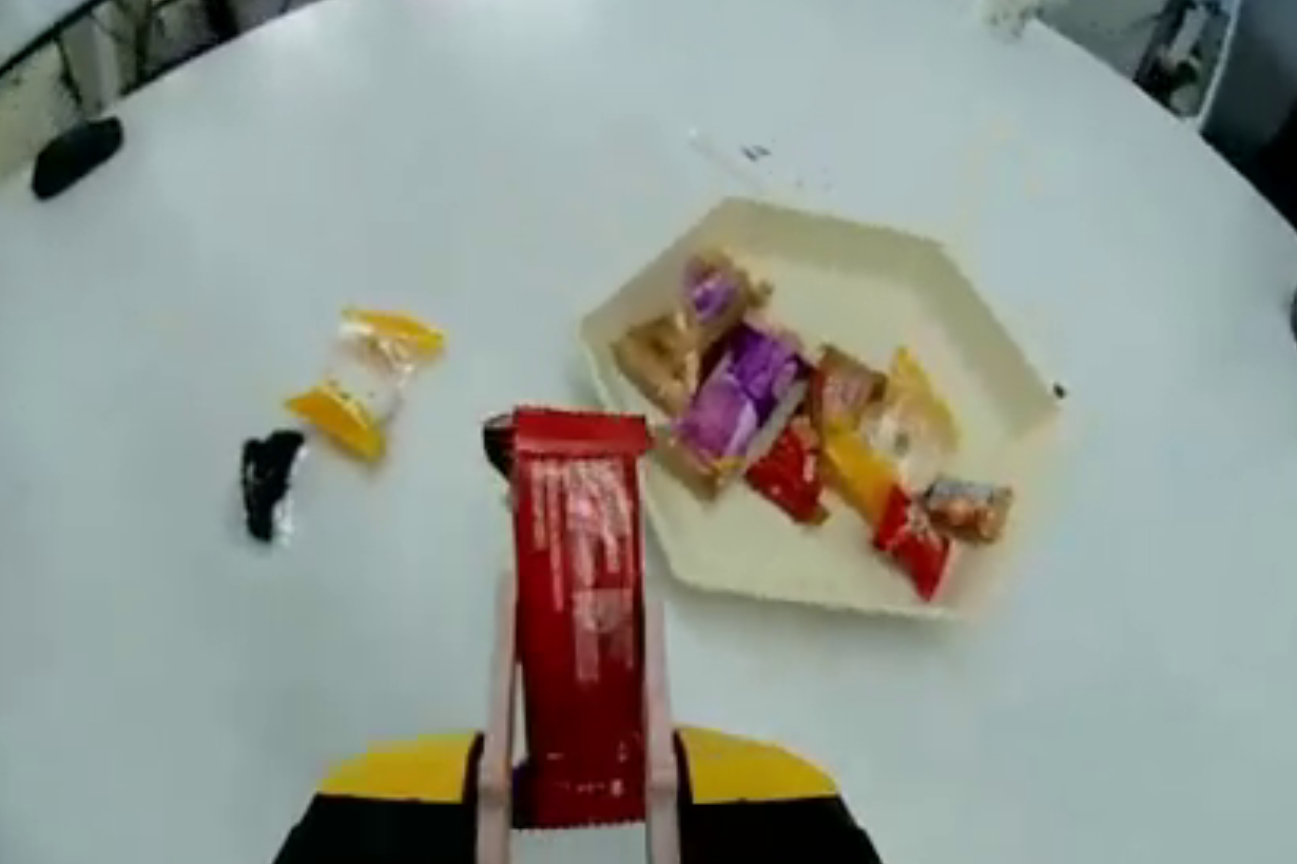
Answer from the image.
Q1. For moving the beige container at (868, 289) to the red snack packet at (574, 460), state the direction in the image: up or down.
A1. down

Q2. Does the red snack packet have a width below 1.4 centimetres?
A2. Nope

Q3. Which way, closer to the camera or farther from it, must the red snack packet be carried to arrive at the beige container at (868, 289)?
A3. farther

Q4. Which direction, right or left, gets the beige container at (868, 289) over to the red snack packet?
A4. left

